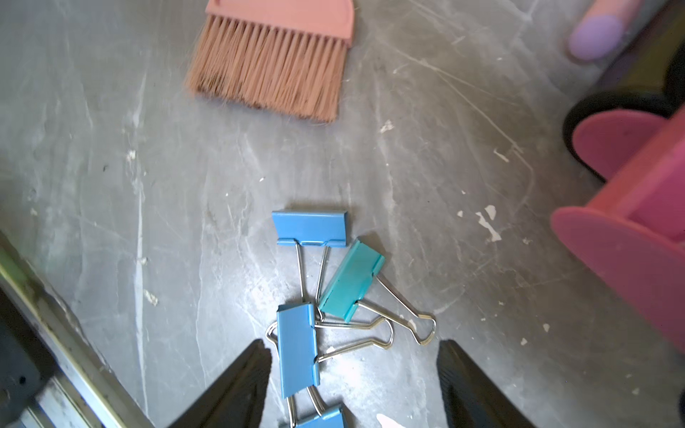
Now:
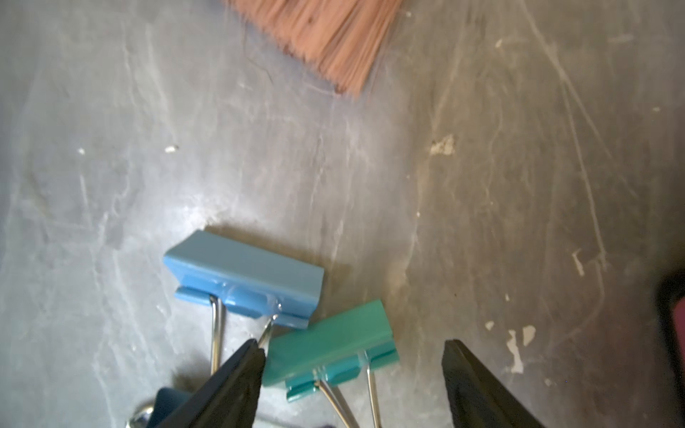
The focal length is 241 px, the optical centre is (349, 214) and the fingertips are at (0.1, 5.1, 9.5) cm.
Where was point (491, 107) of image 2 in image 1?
[404, 99]
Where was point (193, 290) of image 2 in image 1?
[285, 238]
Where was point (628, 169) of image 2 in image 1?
[501, 93]
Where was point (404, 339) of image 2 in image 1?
[408, 240]
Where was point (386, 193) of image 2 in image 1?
[366, 160]
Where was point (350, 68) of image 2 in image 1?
[328, 110]
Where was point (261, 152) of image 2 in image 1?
[300, 165]
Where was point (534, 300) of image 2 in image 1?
[483, 188]
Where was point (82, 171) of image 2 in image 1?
[228, 203]
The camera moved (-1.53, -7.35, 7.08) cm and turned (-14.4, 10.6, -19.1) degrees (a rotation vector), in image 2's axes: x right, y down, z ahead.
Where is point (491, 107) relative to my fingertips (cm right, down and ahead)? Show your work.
In image 1: (404, 99)
Lens distortion: small
Corrected for the turn = (404, 99) rotated by (14.4, -10.6, 19.1) degrees = (413, 43)
Parallax in x = 413 - 491 = -78 px
Pixels from centre = 413 - 349 = 64 px
Depth = (focal length * move right - pixels from centre * move ahead) / parallax = (241 * (-1.53) - 64 * 7.08) / (-78) = (-368.73 - 453.12) / (-78) = -821.85 / (-78) = 10.5 cm
Right of the camera ≈ 6.2 cm
Down from the camera ≈ -4.4 cm
From the fingertips = (right, down, depth) - fingertips = (6.2, -4.4, 10.5) - (0.1, 5.1, 9.5) = (6.1, -9.5, 1.0) cm
Is that point where the fingertips would close? no
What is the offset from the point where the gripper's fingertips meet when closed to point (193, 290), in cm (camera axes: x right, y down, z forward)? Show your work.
In image 1: (285, 238)
Lens distortion: small
Corrected for the turn = (285, 238) rotated by (14.4, -10.6, 19.1) degrees = (239, 145)
Parallax in y = 145 - 290 = -145 px
Pixels from centre = 145 - 214 = -69 px
Depth = (focal length * move down - pixels from centre * move ahead) / parallax = (241 * (-7.35) - (-69) * 7.08) / (-145) = (-1771.35 - (-488.52)) / (-145) = -1282.83 / (-145) = 8.8 cm
Right of the camera ≈ -5.7 cm
Down from the camera ≈ 2.6 cm
From the fingertips = (right, down, depth) - fingertips = (-5.7, 2.6, 8.8) - (0.1, 5.1, 9.5) = (-5.8, -2.5, -0.7) cm
Is that point where the fingertips would close? no
